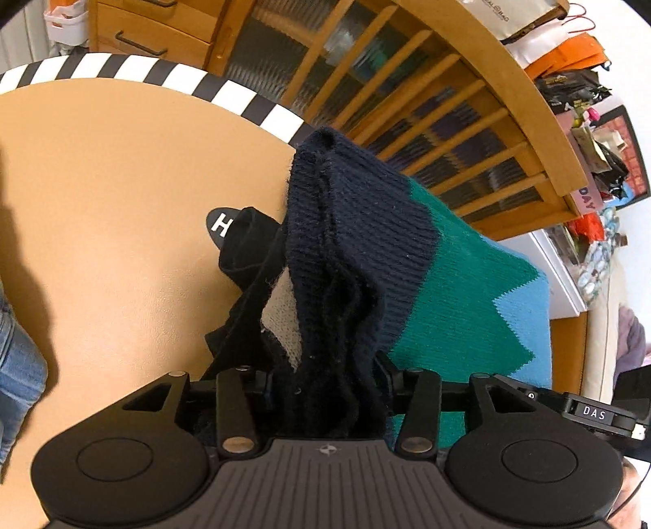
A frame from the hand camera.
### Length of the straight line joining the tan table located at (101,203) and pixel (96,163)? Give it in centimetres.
roughly 2.7 cm

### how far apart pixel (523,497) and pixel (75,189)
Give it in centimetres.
roughly 21.9 cm

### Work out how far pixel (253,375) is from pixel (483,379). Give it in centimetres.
roughly 8.0 cm

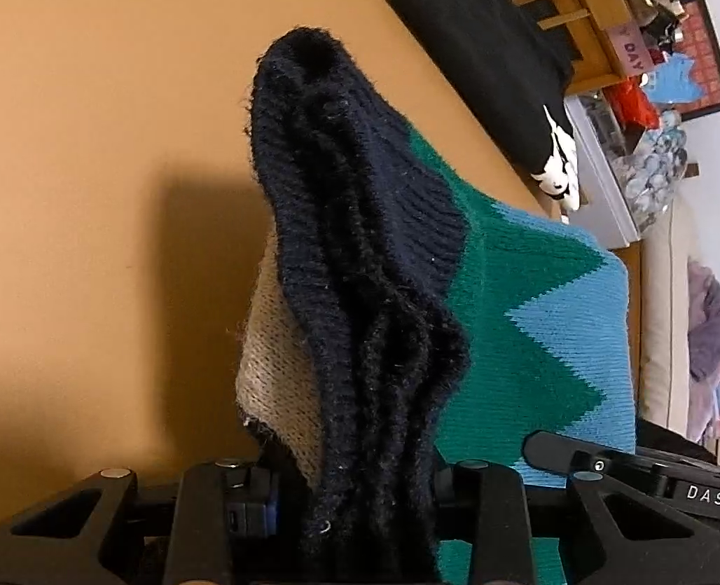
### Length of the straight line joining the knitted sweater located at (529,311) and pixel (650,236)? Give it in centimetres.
roughly 129.6 cm

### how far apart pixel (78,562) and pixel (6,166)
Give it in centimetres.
roughly 14.5 cm

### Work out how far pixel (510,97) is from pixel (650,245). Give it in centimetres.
roughly 108.4 cm

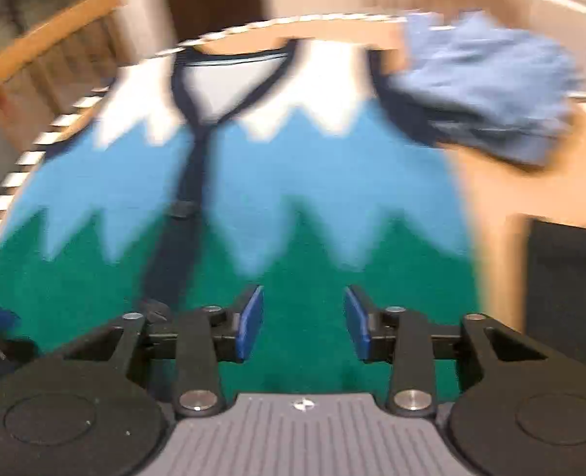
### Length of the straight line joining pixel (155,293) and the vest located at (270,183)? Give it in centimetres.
roughly 13.5 cm

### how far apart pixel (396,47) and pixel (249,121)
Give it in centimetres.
roughly 26.3 cm

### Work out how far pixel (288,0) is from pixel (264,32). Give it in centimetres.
roughly 81.6 cm

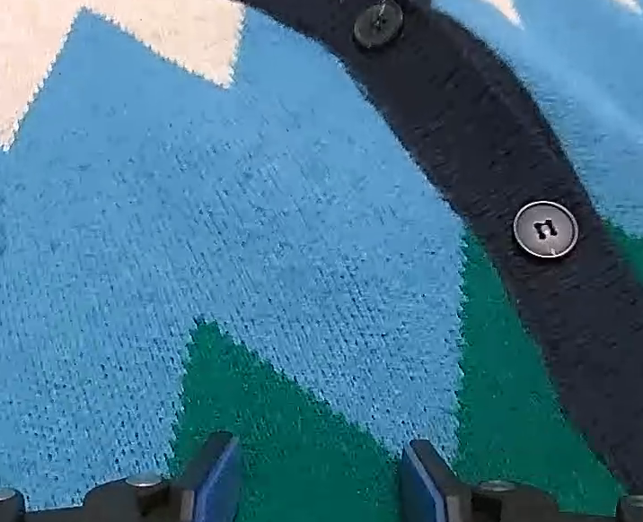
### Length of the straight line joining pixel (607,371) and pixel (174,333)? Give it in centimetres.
roughly 11.8 cm

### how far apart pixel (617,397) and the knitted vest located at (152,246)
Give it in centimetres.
roughly 13.7 cm

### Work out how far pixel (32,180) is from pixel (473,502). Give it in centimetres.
roughly 16.5 cm

